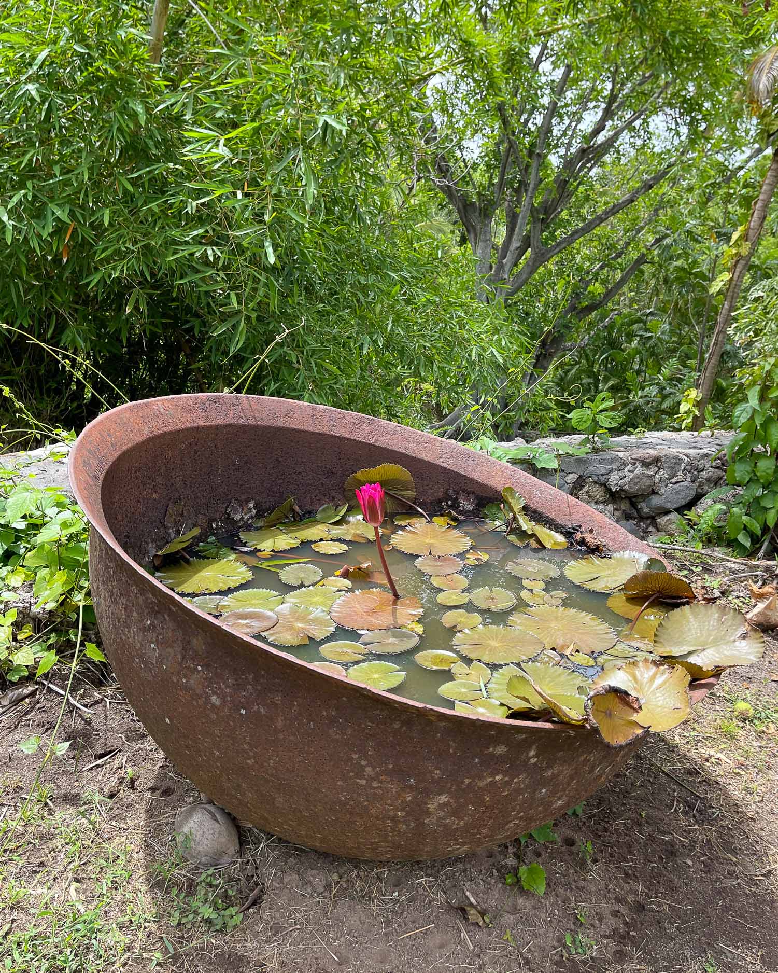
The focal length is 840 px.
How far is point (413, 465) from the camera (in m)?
2.08
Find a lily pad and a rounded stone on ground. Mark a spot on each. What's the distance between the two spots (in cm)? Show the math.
Lily pad: at (708, 636), depth ≈ 150.4 cm
Rounded stone on ground: at (206, 835), depth ≈ 153.2 cm
Difference in the image plane ≈ 97.1 cm
Depth difference = 153.2 - 150.4 = 2.8 cm
Straight-line distance = √(difference in the image plane² + depth difference²) = √(97.1² + 2.8²) = 97.1 cm
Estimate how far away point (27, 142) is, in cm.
226.3
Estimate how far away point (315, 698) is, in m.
1.18
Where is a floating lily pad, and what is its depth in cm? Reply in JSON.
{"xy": [565, 627], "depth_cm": 166.3}
